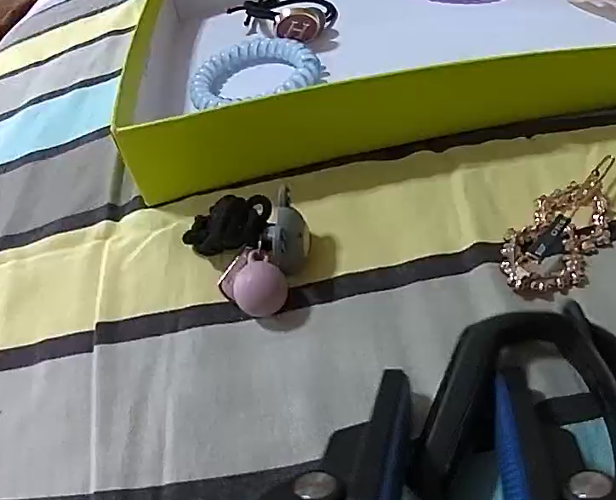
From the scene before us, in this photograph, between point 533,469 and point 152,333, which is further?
point 152,333

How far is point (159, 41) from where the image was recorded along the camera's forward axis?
0.229m

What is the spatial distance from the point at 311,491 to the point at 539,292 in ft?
0.293

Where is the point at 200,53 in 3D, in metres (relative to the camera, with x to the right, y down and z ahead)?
(-0.057, -0.094, 0.241)

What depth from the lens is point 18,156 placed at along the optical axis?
226 millimetres

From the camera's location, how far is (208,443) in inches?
5.04

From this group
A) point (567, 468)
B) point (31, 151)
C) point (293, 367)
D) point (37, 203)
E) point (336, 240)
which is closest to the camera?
point (567, 468)

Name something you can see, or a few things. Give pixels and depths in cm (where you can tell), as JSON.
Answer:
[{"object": "lime-green box", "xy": [441, 108], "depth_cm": 16.5}, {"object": "blue coil tie", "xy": [258, 74]}, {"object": "gold rhinestone hairpin", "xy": [556, 244], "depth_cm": 14.2}]

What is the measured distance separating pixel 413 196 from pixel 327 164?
0.033 meters

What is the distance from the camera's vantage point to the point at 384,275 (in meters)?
0.149

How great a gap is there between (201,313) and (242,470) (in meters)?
0.049

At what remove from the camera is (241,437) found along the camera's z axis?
128 millimetres

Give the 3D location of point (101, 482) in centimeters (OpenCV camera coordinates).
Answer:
(-6.0, 6.1, 12.6)

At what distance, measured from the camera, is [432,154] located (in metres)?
0.175

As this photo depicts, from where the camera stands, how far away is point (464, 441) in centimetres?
10.6

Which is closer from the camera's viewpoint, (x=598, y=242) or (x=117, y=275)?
(x=598, y=242)

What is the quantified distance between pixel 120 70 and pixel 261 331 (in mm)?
180

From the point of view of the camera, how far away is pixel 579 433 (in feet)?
0.358
